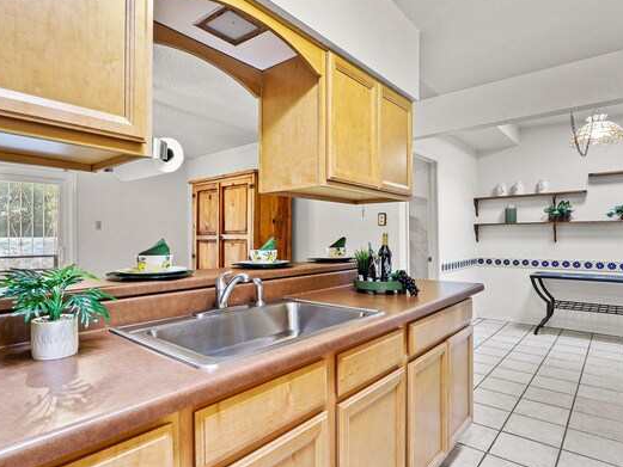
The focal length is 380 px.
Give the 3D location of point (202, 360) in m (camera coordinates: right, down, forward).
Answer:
(-0.26, 0.30, 0.90)

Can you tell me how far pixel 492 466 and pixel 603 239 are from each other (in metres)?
3.60

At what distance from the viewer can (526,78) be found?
2850mm

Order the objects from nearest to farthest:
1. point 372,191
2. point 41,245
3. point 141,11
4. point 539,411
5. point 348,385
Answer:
point 141,11, point 348,385, point 372,191, point 539,411, point 41,245

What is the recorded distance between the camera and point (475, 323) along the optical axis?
194 inches

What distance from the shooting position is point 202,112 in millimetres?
3761

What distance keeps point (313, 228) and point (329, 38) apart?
2990mm

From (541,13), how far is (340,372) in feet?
7.61

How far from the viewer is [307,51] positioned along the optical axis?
1.61 metres

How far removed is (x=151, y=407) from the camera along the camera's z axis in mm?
684

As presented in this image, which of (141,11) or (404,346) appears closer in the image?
(141,11)

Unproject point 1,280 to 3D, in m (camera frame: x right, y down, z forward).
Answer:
(-0.82, 0.12, 0.96)

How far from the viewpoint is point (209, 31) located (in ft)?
4.99

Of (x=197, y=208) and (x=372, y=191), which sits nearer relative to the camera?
(x=372, y=191)

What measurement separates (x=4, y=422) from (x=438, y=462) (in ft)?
5.89

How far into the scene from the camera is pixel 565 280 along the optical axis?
445 cm

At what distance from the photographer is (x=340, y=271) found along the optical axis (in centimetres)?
226

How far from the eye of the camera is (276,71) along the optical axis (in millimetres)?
1870

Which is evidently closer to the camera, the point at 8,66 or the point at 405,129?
the point at 8,66

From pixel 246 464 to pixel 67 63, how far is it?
1042mm

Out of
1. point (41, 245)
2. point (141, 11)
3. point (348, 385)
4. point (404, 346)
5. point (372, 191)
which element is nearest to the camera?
point (141, 11)

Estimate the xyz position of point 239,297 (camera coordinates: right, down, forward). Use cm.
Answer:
(-32, 28, 164)

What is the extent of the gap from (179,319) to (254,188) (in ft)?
10.4
